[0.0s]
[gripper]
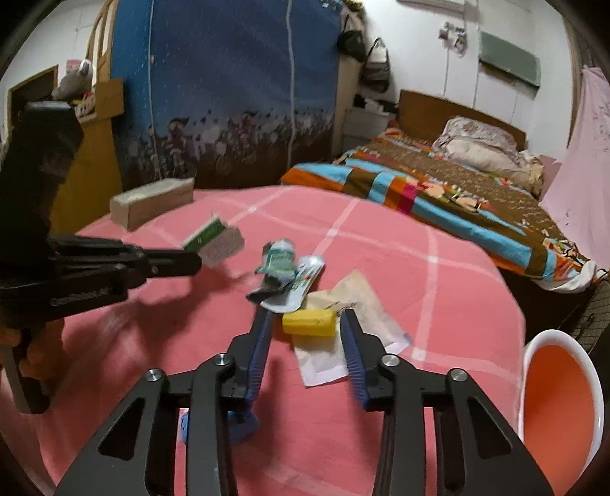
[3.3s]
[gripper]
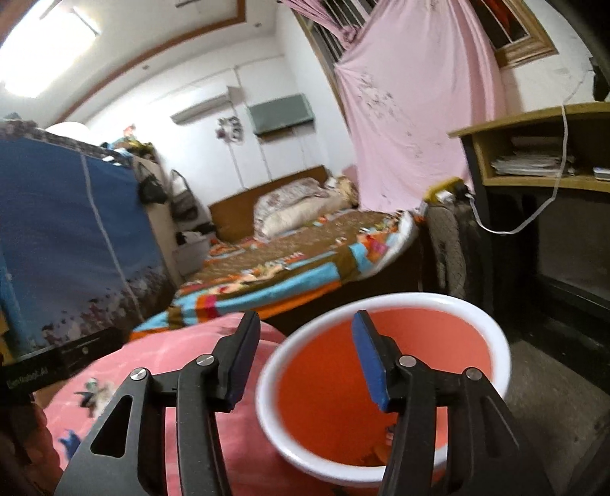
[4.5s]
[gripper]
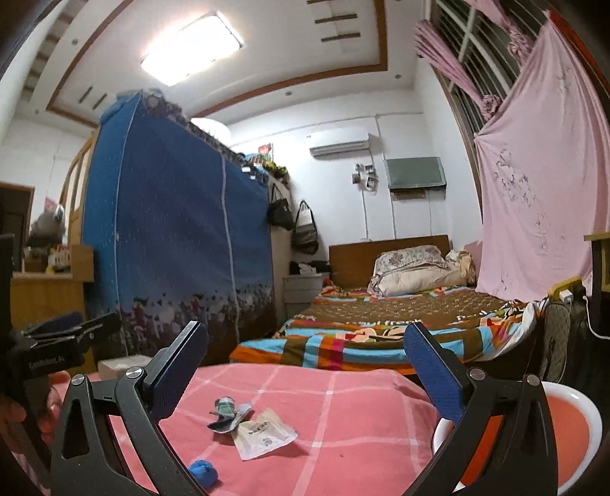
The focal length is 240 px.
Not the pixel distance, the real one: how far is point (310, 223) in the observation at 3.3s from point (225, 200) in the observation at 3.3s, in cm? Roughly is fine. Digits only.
105

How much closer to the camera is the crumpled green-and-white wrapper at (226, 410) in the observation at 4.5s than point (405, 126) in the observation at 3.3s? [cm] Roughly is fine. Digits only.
82

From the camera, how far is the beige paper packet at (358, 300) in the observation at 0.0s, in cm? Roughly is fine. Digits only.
14

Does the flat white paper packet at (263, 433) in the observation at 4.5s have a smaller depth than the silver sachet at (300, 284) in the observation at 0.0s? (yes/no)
No.

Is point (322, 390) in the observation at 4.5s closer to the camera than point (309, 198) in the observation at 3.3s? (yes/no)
Yes.

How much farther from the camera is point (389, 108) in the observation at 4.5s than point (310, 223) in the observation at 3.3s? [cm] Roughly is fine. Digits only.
53

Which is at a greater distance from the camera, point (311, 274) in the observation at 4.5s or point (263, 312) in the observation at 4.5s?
point (311, 274) in the observation at 4.5s

